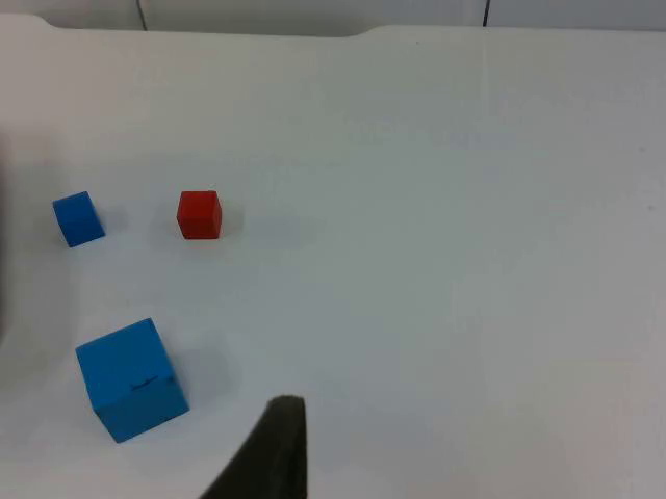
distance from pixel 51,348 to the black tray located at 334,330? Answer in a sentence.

This photo doesn't show any black tray.

Estimate the true distance between pixel 337,348 and the large blue cube located at 130,379. Answer in a sentence.

The distance from pixel 337,348 to the large blue cube located at 130,379 is 5.6 in.

